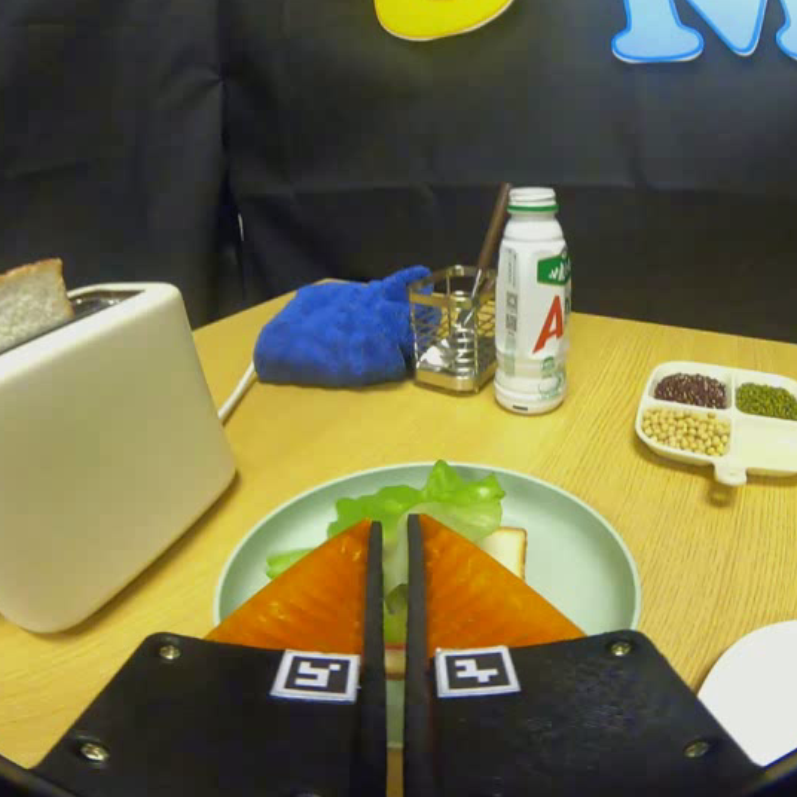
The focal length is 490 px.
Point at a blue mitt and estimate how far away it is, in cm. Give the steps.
Location: (344, 330)
Endpoints: (254, 349), (411, 323)
Span in pixels = √((411 − 254)² + (349 − 323)²) = 159 px
Actual span ≈ 15.6 cm
Distance = focal length × actual span / span in pixels = 490 × 15.6 / 159 = 48.1 cm
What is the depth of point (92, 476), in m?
0.197
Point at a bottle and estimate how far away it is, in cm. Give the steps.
Location: (536, 305)
Endpoints: (495, 300), (570, 300)
Span in pixels = 570 − 495 = 75 px
Actual span ≈ 5.9 cm
Distance = focal length × actual span / span in pixels = 490 × 5.9 / 75 = 38.5 cm
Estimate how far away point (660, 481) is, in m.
0.292
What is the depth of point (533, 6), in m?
0.493
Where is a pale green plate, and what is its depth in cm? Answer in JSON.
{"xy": [585, 550], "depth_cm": 22.0}
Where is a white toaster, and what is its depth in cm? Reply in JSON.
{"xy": [58, 476], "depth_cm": 17.7}
